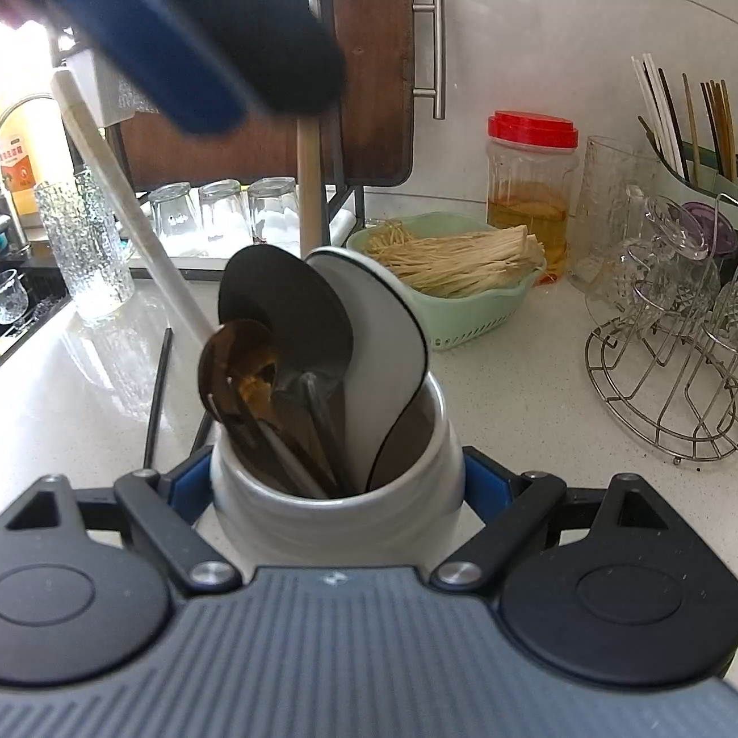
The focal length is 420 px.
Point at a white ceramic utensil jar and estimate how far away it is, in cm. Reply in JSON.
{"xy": [404, 521], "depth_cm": 8.9}
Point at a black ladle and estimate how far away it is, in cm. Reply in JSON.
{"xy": [322, 342], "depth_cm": 9.8}
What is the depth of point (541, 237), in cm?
36.8
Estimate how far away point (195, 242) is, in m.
0.497
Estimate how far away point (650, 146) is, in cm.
31.0
